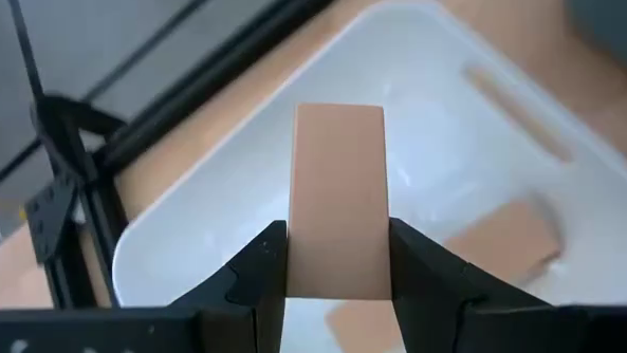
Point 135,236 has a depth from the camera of 6.5 in.
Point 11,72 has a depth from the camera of 71.4 in.
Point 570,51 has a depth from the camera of 7.1 in.
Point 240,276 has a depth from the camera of 2.6 in.
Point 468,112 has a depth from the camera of 7.5 in.
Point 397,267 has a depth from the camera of 3.7 in.
